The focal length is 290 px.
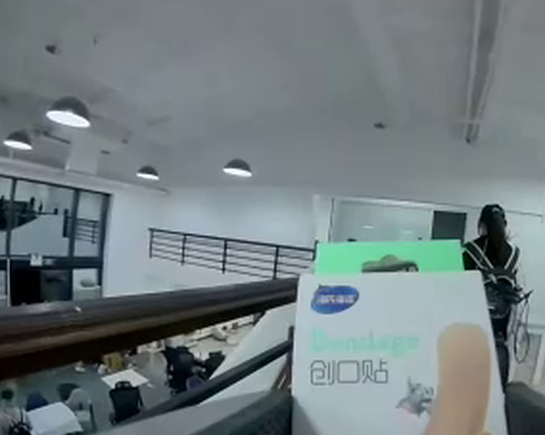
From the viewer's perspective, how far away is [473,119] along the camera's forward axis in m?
3.566

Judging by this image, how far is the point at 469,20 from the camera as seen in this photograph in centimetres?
215.4

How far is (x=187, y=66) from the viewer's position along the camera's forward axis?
4.354 meters

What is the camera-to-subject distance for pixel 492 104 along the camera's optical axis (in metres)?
3.062

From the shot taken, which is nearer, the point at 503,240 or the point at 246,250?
the point at 503,240

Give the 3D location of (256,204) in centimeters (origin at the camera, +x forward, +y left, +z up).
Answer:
(683.2, 36.9, 30.2)

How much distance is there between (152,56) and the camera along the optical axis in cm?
416.9

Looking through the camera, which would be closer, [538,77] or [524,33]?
[524,33]

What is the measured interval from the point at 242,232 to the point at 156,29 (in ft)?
14.468

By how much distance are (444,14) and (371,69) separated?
133.3 centimetres

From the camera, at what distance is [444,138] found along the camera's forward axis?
471.0 cm

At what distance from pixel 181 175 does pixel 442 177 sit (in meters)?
6.019

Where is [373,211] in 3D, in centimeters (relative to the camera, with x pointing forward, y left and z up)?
(649.2, -229.6, 16.5)

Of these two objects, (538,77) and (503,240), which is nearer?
(503,240)

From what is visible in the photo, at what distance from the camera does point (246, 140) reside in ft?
22.559

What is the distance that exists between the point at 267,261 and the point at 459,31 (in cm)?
551.0

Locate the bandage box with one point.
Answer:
(398, 422)

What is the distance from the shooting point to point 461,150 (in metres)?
4.526
